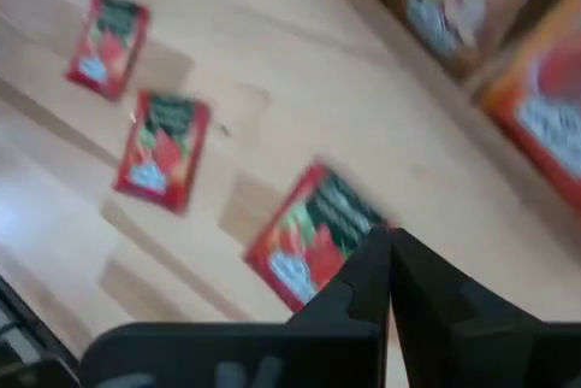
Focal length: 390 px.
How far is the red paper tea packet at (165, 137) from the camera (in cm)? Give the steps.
Actual span ≈ 7.2 cm
Opposite edges: (149, 199), (177, 96)
Span in the image = √((177 - 149)² + (199 - 96)²) = 107 px
Depth = focal length · actual span / span in the image = 390 · 7.2 / 107 = 26.2 cm
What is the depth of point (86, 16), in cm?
31.4
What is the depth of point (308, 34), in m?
0.232
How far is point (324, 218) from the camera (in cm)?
20.9
